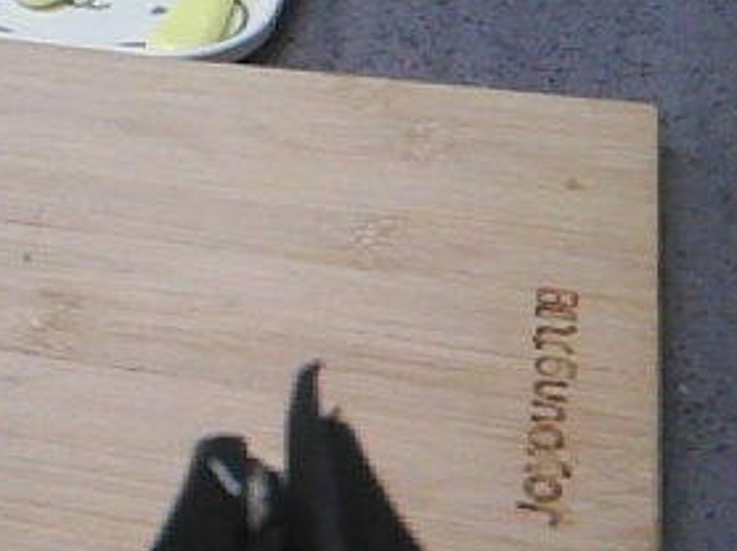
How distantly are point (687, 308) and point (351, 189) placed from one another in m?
0.092

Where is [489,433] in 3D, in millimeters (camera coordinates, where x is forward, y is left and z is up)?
(293, -26, -34)

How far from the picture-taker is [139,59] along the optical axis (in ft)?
1.303

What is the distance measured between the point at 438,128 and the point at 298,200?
0.051 metres

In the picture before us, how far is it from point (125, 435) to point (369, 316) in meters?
0.066

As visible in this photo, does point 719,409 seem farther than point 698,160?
No

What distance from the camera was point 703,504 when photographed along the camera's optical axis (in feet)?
0.993

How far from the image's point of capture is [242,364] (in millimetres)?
306

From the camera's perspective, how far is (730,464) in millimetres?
311

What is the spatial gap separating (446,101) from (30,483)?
0.561ft

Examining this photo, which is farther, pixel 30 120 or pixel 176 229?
pixel 30 120

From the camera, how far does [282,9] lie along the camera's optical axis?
452 mm

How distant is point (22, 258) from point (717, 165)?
0.202 m

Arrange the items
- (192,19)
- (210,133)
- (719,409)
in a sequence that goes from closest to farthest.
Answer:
(719,409), (210,133), (192,19)

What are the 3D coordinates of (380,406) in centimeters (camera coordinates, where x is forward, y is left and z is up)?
(29.7, -0.2, -2.9)

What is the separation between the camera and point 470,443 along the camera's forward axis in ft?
0.954

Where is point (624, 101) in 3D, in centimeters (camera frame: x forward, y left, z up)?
(38.5, -7.4, 5.1)

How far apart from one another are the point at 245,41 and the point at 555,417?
0.577 ft

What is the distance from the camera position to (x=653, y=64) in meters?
0.431

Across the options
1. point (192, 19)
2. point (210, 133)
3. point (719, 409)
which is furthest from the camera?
point (192, 19)

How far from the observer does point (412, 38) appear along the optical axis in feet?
1.443

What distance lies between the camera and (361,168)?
1.182ft

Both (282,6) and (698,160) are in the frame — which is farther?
(282,6)
